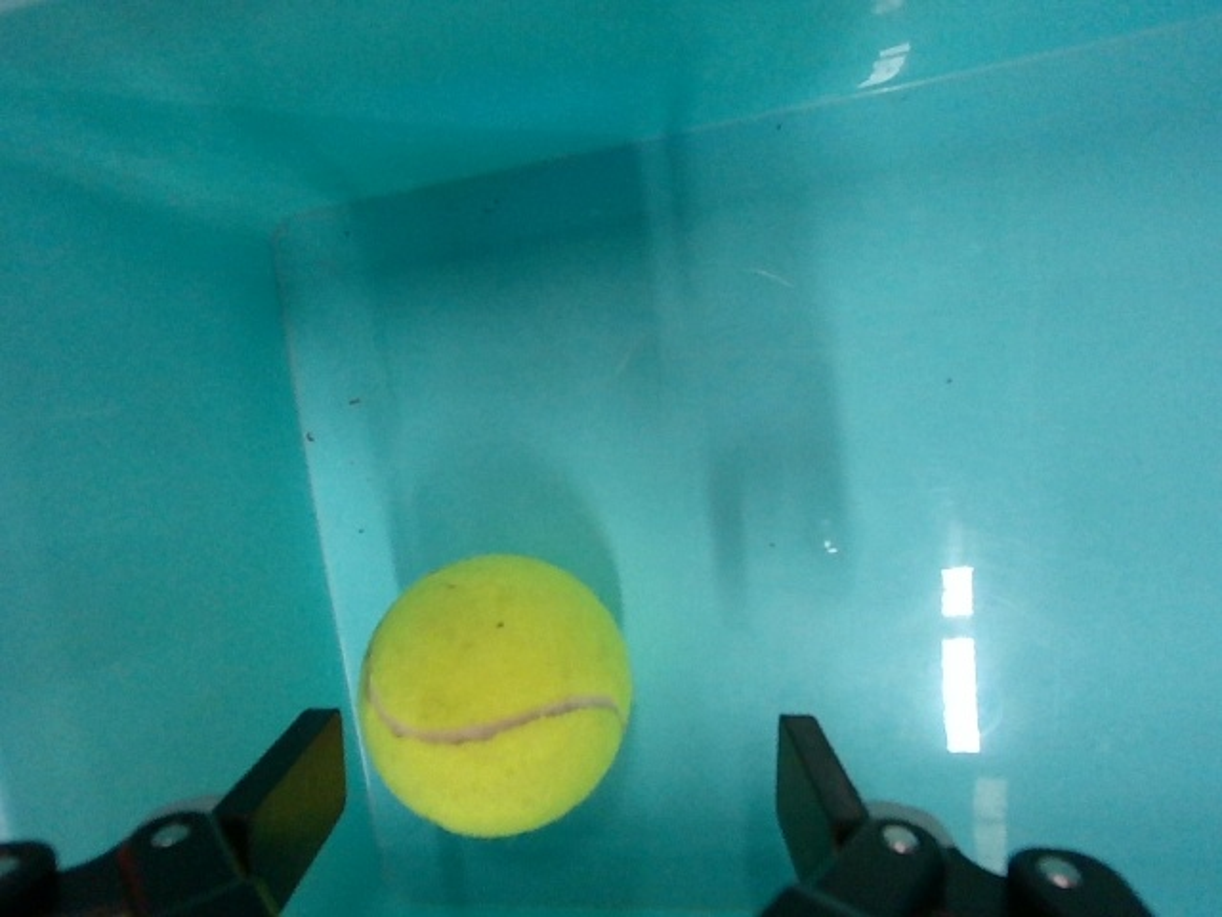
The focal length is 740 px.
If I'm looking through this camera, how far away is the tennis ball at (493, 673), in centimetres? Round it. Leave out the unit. 15
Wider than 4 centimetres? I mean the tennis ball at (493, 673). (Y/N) Y.
